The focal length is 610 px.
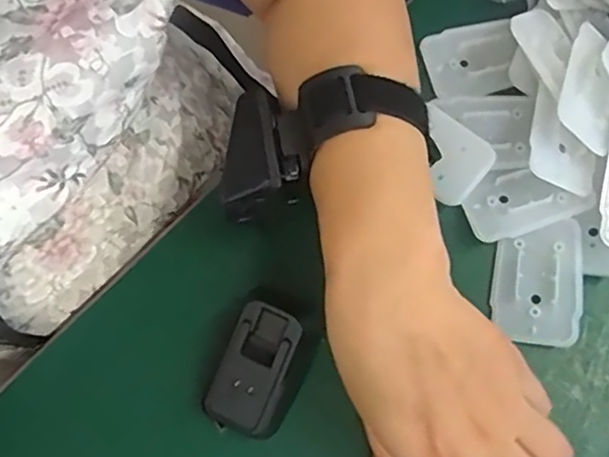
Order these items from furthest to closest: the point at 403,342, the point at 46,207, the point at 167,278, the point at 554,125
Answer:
the point at 167,278, the point at 554,125, the point at 46,207, the point at 403,342

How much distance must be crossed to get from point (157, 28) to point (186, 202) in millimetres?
147

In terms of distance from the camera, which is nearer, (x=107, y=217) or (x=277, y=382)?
(x=277, y=382)

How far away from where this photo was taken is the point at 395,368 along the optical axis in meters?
0.245

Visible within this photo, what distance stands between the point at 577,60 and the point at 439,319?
0.563ft

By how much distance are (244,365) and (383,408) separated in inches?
2.96

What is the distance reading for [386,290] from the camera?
0.243m

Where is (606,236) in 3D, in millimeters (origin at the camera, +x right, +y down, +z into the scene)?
(156, 4, 302)

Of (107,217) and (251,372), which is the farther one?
(107,217)

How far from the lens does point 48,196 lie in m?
0.271

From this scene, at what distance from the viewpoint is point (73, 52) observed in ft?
0.810

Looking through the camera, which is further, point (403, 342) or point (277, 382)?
point (277, 382)

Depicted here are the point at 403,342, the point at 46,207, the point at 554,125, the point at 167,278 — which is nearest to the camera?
the point at 403,342

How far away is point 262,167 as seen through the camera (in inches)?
11.28

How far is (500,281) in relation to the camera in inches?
12.58

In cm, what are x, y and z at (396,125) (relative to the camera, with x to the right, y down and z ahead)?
(4.3, -4.7, 27.4)

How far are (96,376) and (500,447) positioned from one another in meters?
0.212

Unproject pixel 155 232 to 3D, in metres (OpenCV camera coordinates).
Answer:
(-0.086, 0.002, 0.372)

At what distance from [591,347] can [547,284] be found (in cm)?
4.0

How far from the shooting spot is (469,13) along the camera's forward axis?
0.357 metres

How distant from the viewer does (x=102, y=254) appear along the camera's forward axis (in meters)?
0.354

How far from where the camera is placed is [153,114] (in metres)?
0.376

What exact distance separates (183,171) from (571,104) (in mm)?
230
